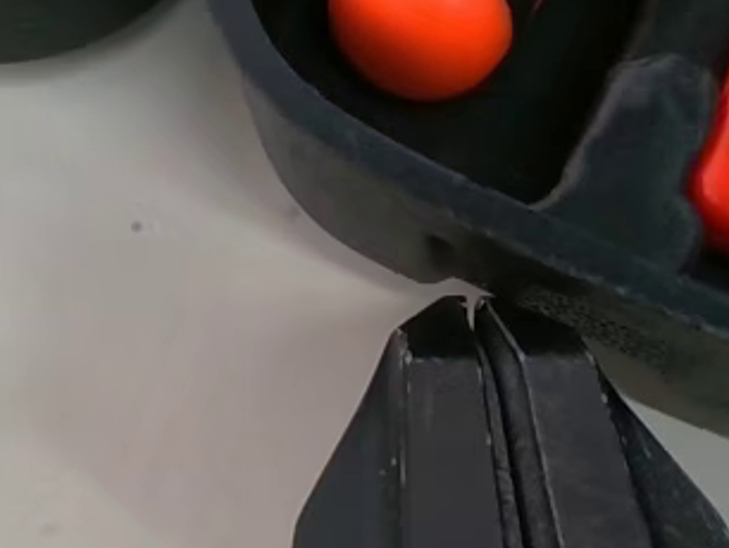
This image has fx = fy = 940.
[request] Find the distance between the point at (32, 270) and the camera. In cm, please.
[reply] 10.9
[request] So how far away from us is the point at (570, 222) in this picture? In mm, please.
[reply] 91
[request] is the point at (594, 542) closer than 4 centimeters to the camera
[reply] no
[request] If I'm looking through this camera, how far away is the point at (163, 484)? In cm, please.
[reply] 10.0
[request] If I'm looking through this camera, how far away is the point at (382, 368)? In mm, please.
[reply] 79
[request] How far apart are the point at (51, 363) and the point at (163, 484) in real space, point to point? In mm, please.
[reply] 19
